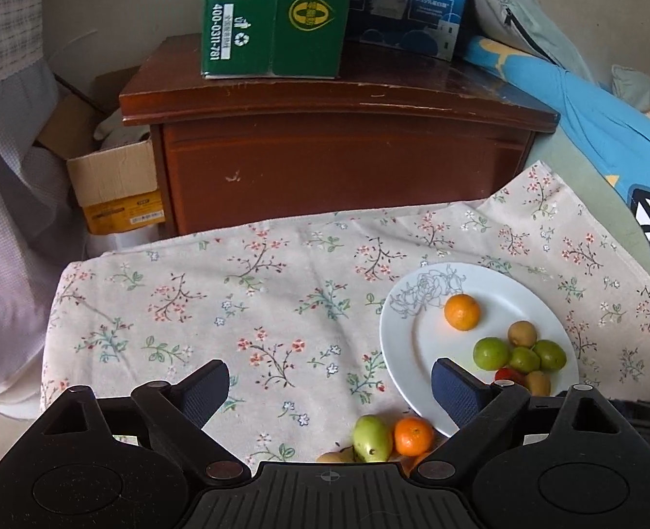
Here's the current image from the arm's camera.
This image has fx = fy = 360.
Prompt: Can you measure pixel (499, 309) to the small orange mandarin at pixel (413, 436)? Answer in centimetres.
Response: 17.7 cm

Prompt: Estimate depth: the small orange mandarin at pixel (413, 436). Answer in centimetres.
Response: 21.8 cm

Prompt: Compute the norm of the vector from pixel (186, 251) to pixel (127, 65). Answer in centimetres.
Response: 46.7 cm

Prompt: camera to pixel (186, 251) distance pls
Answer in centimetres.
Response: 34.1 cm

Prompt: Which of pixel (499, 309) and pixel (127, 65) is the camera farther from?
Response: pixel (127, 65)

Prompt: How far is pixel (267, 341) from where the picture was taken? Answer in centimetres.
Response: 28.6 cm

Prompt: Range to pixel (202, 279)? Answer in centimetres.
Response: 32.3 cm

